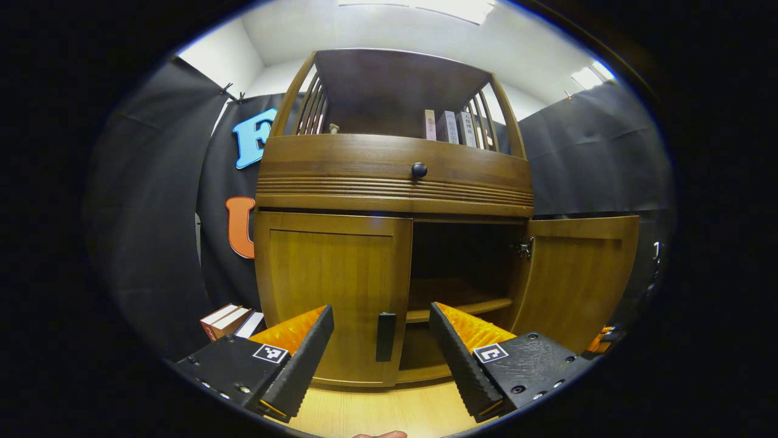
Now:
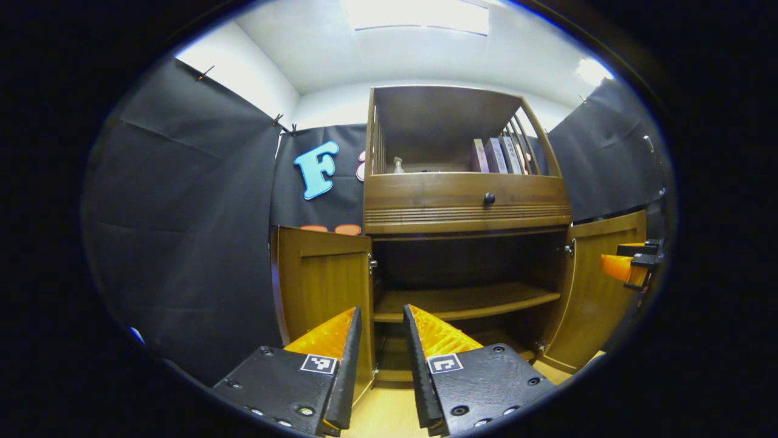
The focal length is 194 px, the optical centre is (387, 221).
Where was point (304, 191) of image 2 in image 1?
[237, 160]
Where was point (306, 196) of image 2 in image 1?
[238, 165]
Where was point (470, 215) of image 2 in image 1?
[390, 190]
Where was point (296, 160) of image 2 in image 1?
[235, 128]
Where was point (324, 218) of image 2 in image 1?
[251, 190]
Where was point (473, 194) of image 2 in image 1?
[398, 163]
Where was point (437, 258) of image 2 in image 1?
hidden
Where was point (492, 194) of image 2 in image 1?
[424, 165]
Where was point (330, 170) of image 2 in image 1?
[265, 139]
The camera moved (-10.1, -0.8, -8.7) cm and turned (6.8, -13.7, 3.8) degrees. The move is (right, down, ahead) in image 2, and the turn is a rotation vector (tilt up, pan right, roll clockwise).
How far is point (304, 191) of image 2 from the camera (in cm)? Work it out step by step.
In image 1: (237, 160)
Lens distortion: too large to triangulate
Depth ~ 87.0 cm
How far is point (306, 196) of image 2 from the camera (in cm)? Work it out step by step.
In image 1: (238, 165)
Lens distortion: too large to triangulate
Depth ~ 85.7 cm
